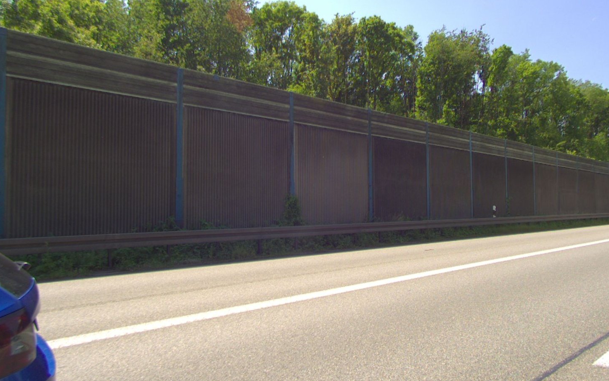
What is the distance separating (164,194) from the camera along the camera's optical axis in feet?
36.7

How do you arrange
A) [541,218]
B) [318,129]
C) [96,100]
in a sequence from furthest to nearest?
1. [541,218]
2. [318,129]
3. [96,100]

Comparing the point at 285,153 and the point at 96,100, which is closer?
the point at 96,100

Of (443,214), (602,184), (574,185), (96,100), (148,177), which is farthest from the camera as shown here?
(602,184)

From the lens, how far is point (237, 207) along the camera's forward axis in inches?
495

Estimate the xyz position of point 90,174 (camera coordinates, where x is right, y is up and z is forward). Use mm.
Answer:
(-5147, 363, 10005)

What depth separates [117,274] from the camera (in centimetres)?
819

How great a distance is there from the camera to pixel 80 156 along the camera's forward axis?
32.5ft

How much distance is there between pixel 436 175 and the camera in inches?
767

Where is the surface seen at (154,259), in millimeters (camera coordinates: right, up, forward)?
(-3461, -1538, 9560)

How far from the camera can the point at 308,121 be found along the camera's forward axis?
1474 cm

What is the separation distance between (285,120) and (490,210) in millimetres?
14086

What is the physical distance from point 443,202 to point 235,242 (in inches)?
484

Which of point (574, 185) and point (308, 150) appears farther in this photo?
point (574, 185)

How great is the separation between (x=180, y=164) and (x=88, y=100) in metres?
2.71

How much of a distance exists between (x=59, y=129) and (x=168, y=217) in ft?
10.5

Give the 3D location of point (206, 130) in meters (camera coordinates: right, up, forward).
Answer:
(-2.81, 1.66, 12.02)

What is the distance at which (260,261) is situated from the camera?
1003 cm

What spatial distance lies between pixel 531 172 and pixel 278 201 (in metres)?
19.8

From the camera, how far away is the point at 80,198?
32.3 ft

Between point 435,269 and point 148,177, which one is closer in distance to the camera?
point 435,269

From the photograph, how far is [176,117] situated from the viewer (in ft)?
37.8

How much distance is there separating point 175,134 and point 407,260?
6992mm
